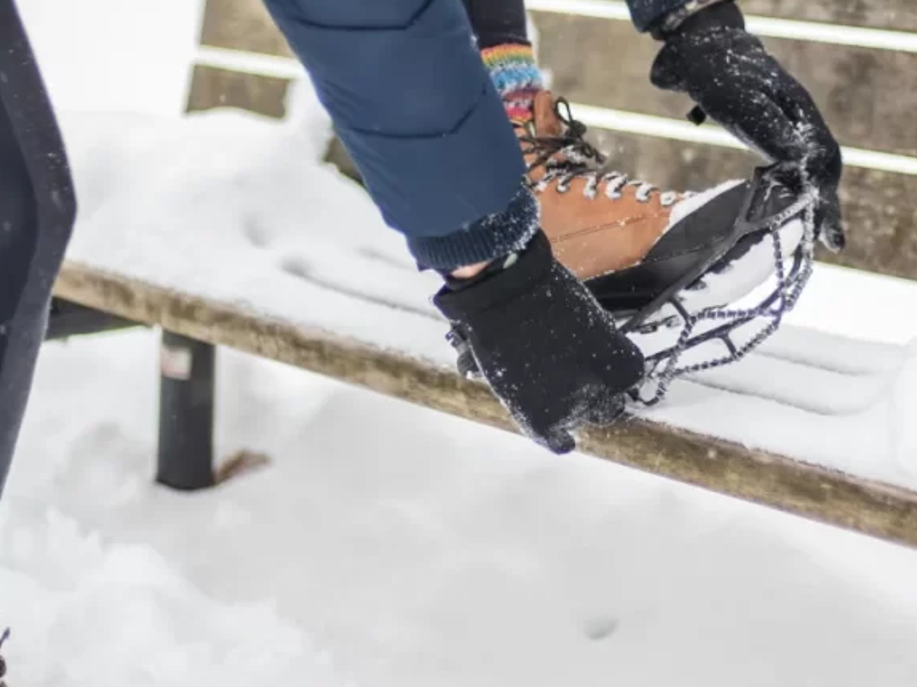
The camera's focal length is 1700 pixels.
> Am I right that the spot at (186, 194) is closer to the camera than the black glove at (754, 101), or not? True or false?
False
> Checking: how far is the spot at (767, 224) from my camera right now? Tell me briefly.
Close to 1.23 m.
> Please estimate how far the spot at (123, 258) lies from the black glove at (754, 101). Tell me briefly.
Just about 0.63 m.
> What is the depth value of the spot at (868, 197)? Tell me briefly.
Looks like 1.70 m.
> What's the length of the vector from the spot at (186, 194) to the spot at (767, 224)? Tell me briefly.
Close to 0.66 m.
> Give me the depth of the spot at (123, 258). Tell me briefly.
Roughly 1.58 m.
